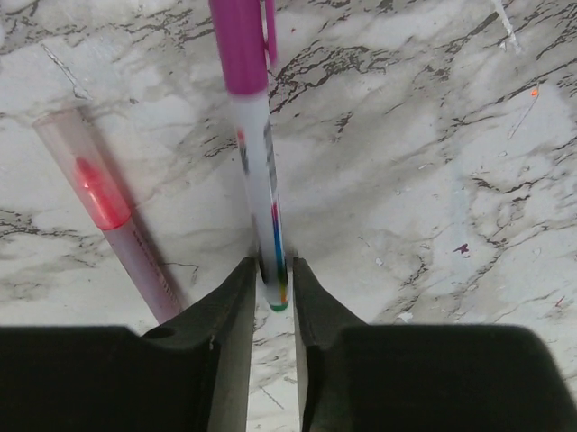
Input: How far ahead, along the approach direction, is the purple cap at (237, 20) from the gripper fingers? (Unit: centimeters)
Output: The along-axis distance from the fingertips to the purple cap at (237, 20) works out to 0.8 cm.
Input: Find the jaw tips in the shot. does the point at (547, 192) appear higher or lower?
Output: In the shot, the point at (547, 192) appears higher than the jaw tips.
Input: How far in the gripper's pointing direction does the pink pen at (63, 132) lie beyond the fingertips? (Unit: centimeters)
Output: Along where the gripper points, the separation between its tips and the pink pen at (63, 132) is 0.6 cm.
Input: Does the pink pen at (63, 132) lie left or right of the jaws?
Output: The pink pen at (63, 132) lies to the gripper's left.
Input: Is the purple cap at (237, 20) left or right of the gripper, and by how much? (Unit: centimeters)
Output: The side-to-side move that centers the gripper on the purple cap at (237, 20) is 0.6 cm to the left.
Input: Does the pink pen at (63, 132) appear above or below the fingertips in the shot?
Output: In the shot, the pink pen at (63, 132) is above the fingertips.
